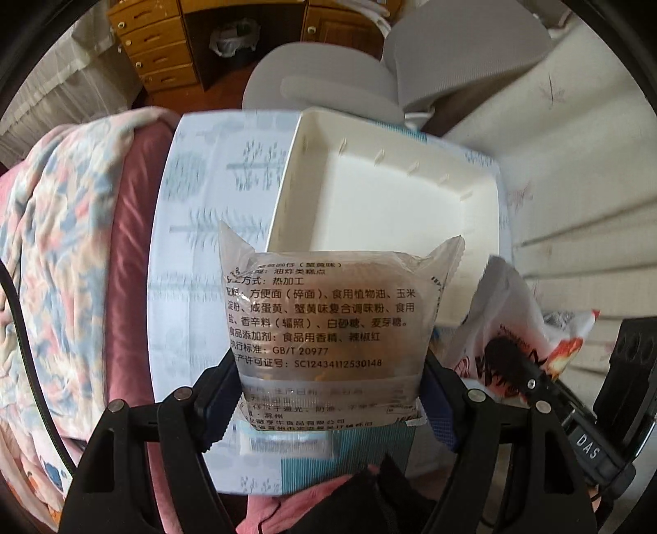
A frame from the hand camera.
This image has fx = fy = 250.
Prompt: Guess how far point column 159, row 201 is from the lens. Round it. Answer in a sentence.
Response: Point column 159, row 201 has a depth from the camera of 31 cm.

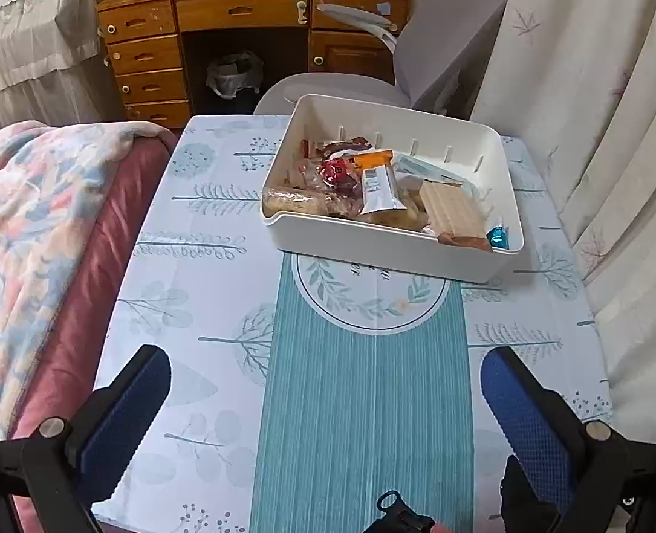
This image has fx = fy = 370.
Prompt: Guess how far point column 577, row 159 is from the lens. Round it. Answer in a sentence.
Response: Point column 577, row 159 has a depth from the camera of 47 cm.

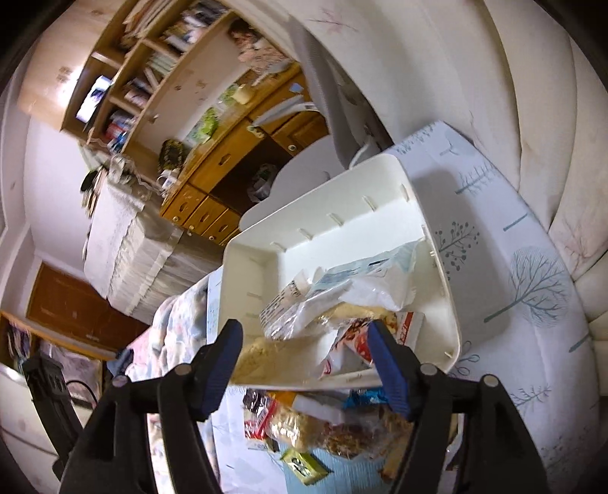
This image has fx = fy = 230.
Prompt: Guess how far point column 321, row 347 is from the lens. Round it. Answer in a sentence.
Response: Point column 321, row 347 has a depth from the camera of 30 cm.

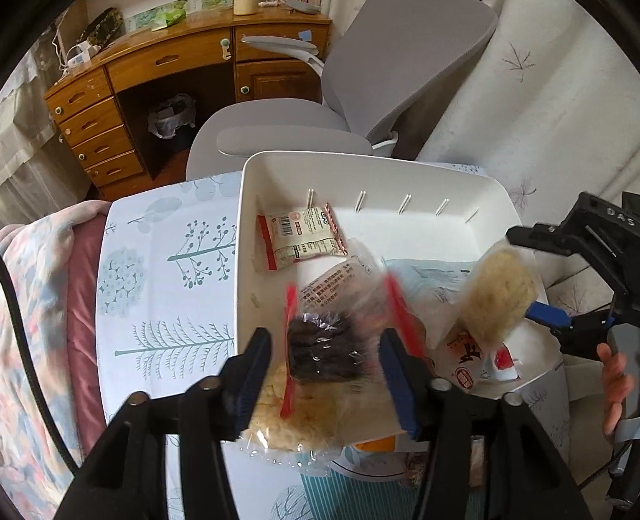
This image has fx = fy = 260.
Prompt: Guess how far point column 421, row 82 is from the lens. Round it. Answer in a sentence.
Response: Point column 421, row 82 has a depth from the camera of 33 cm.

